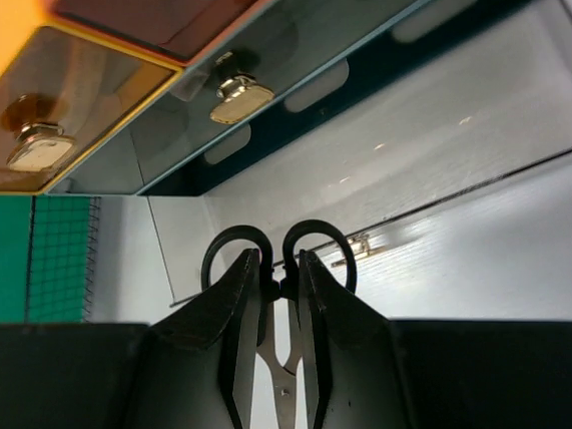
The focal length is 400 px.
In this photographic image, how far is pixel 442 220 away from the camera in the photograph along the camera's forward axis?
0.949ft

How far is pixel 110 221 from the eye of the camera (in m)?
0.51

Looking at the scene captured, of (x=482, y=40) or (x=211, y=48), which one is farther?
(x=482, y=40)

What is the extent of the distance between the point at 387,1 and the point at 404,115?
113 mm

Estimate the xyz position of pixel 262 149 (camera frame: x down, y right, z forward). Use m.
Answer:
(-0.060, -0.021, 0.366)

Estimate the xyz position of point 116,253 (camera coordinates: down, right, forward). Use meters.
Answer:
(0.050, -0.219, 0.506)

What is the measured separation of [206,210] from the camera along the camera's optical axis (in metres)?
0.42

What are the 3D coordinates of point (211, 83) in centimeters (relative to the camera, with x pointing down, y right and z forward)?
(-7.2, -4.1, 21.5)

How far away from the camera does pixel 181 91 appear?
0.21 metres

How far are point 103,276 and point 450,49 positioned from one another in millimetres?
479

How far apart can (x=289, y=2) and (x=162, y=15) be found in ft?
0.18

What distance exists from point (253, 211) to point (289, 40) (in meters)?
0.20

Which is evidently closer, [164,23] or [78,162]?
[164,23]

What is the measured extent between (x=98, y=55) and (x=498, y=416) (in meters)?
0.19

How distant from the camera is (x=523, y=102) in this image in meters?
0.26

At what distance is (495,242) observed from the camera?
0.890 ft

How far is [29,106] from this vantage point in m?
0.18

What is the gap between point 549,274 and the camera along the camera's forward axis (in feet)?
0.84

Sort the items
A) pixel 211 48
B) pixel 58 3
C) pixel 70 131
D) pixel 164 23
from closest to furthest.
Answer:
1. pixel 58 3
2. pixel 164 23
3. pixel 211 48
4. pixel 70 131

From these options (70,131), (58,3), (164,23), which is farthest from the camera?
(70,131)

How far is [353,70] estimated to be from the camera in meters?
0.32

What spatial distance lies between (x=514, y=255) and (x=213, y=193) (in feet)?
0.90

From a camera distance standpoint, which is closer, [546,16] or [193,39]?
[193,39]
